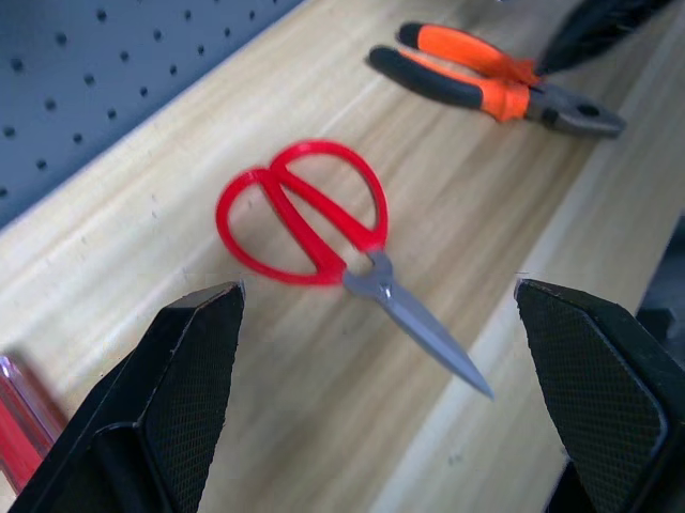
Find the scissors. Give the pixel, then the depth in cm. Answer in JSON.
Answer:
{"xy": [311, 219], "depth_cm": 23.3}

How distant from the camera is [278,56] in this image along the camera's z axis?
0.984ft

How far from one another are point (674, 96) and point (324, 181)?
0.235 meters

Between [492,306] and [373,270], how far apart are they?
2.43 inches

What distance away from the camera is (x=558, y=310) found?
85mm

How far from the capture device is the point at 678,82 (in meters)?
0.275

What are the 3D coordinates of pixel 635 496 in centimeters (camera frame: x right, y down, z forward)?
(4.3, 3.5, 6.1)

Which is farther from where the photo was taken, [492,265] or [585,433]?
[492,265]

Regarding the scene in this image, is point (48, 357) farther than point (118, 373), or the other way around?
point (48, 357)

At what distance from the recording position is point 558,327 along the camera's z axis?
0.084 meters

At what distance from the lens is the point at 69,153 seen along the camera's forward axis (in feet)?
0.884

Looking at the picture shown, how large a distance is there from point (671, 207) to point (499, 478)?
17.9 cm

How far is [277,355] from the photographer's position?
199 millimetres

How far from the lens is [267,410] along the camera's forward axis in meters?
0.187

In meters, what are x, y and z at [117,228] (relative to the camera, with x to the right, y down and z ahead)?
(-0.127, -0.017, 0.235)

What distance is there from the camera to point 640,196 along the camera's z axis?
0.236m

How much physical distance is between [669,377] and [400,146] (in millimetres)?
214

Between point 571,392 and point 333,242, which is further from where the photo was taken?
point 333,242
